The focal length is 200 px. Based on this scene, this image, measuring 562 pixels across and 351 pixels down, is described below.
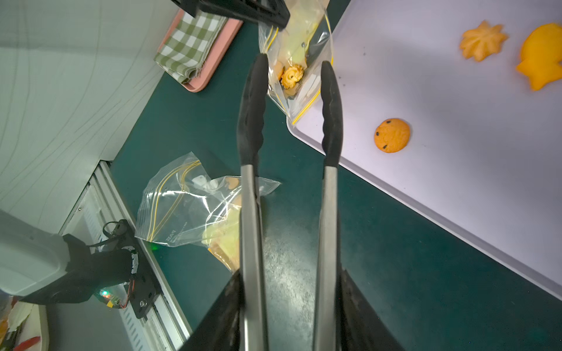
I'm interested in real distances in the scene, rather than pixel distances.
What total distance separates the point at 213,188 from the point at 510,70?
41.8 cm

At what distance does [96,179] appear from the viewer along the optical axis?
1.815 feet

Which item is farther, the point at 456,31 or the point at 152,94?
the point at 152,94

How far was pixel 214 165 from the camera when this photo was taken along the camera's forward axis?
38.5 cm

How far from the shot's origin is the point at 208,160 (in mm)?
394

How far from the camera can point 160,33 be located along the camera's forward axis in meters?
0.490

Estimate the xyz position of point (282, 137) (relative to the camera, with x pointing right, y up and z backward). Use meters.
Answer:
(-0.009, 0.052, -0.332)

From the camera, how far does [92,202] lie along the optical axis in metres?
0.536

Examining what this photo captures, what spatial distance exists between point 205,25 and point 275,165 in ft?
1.235

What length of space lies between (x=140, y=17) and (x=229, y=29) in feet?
0.721

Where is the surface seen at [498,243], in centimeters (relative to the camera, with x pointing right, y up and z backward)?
(21.5, -6.9, -20.1)

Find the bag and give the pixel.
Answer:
[301,97]

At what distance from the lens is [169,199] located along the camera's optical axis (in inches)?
12.49

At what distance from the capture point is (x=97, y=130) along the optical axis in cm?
50.5

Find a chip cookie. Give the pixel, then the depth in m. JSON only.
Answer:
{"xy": [392, 135], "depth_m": 0.255}

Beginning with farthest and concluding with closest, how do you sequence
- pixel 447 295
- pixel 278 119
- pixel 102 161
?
pixel 102 161 → pixel 278 119 → pixel 447 295

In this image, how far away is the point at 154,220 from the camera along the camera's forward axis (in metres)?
0.320

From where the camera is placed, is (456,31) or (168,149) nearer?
(456,31)

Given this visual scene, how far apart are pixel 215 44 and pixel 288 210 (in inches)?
14.88
